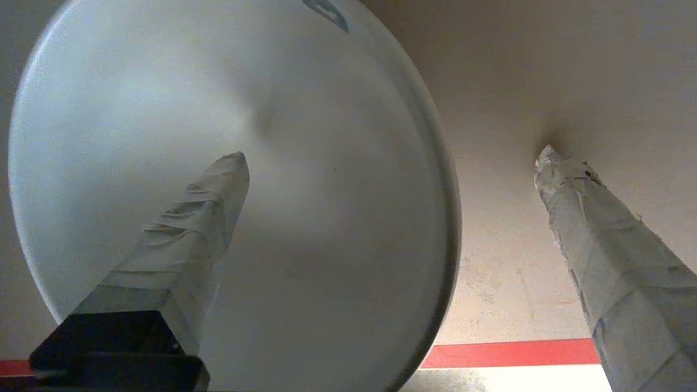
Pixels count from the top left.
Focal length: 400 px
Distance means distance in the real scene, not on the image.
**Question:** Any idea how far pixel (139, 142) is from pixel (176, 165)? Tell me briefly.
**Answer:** Straight-line distance, pixel (139, 142) to pixel (176, 165): 0.013 m.

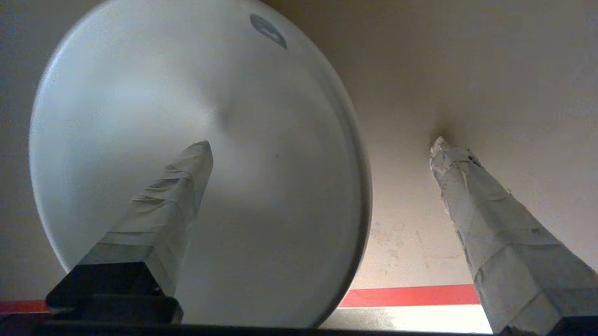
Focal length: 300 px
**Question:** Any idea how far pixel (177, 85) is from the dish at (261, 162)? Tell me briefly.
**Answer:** Straight-line distance, pixel (177, 85) to the dish at (261, 162): 0.046 m.

